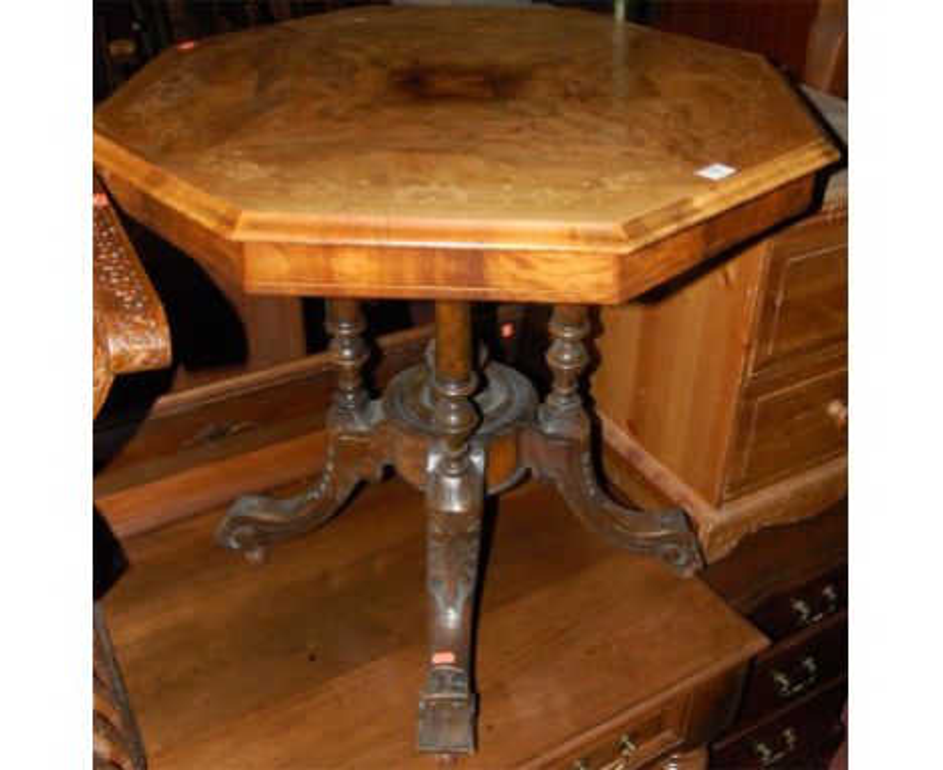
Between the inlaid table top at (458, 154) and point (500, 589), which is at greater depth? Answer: It's point (500, 589).
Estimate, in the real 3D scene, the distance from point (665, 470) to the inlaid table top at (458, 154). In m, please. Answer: It comes to 0.860m.
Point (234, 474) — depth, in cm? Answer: Somewhere near 240.0cm.
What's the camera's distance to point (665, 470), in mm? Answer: Somewhere near 2364mm.
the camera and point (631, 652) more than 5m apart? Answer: nope
